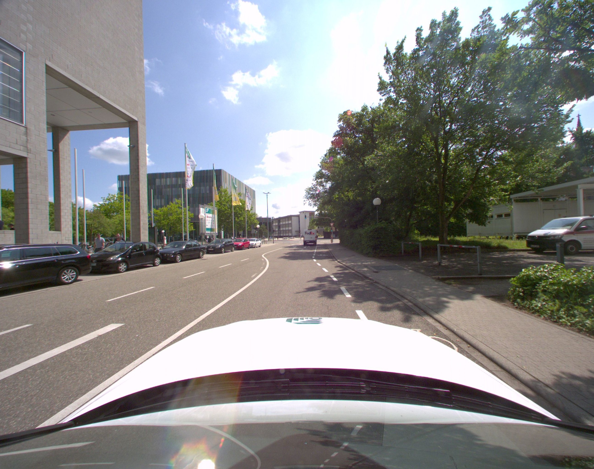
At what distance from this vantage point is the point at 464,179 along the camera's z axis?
45.2 ft

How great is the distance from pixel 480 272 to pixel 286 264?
8137mm

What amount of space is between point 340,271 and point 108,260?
10.6 metres

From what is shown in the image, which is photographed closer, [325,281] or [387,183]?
[325,281]

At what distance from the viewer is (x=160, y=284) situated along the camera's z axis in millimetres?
7233

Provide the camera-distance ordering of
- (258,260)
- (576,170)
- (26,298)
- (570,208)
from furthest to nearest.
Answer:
(576,170) → (570,208) → (258,260) → (26,298)

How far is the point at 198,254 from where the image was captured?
1725 cm

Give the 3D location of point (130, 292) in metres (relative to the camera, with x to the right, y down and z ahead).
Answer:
(-4.83, 1.66, 6.29)

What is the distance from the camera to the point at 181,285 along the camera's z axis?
7.09 metres

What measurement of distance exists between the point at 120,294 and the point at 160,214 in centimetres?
5025

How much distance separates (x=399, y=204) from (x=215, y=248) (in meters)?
16.8

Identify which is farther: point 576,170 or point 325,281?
point 576,170

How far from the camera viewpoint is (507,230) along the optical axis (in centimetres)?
2307

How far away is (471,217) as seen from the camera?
51.0 ft

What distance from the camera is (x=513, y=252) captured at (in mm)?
13029

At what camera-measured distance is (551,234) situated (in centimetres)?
1162

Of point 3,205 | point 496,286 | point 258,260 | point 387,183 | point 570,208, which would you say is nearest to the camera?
point 496,286

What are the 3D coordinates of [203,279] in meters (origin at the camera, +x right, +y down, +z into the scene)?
(-3.55, 1.66, 8.06)

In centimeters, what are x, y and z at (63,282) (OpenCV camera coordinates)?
(-847, 172, 793)

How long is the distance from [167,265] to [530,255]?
1983cm

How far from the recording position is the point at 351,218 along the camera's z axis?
68.5 ft

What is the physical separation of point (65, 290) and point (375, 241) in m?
14.1
